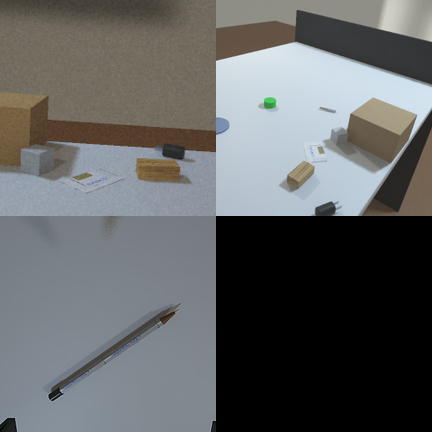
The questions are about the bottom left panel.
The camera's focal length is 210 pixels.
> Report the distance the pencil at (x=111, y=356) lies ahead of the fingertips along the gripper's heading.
Approx. 8.5 centimeters.
